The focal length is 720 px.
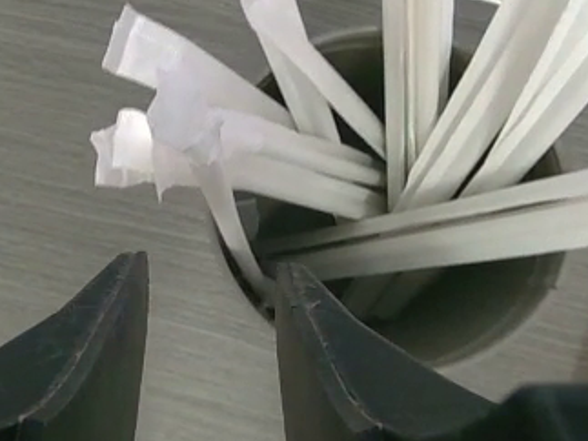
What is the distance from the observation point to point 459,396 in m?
0.082

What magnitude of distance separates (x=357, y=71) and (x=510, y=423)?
198 mm

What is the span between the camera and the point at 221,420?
35.7cm

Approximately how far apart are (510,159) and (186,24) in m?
0.207

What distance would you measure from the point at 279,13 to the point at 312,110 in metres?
0.046

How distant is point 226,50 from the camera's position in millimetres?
364

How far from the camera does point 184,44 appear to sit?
166 mm

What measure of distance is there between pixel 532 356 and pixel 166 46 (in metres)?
0.274

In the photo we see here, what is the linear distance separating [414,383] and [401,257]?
0.520 ft

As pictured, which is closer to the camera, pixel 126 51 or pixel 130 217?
pixel 126 51

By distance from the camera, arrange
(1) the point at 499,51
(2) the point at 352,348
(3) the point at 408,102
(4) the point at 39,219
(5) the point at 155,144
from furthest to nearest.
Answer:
(4) the point at 39,219 > (3) the point at 408,102 > (1) the point at 499,51 > (5) the point at 155,144 > (2) the point at 352,348

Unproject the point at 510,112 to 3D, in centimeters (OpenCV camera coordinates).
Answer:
(6.1, -3.1, 21.0)

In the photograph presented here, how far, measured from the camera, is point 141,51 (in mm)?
157

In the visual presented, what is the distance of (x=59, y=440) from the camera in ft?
0.223

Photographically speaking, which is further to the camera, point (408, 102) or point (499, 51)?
point (408, 102)

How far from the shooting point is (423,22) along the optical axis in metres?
0.199

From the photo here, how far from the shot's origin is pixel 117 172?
150 mm

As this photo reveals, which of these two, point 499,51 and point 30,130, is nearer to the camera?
point 499,51

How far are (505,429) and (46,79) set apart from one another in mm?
358

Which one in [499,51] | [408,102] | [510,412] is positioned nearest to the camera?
[510,412]

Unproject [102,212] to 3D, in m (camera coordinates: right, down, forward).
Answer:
(-0.098, -0.004, 0.357)

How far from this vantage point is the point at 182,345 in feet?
1.171

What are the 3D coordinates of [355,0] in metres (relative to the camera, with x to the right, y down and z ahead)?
(0.032, -0.114, 0.372)
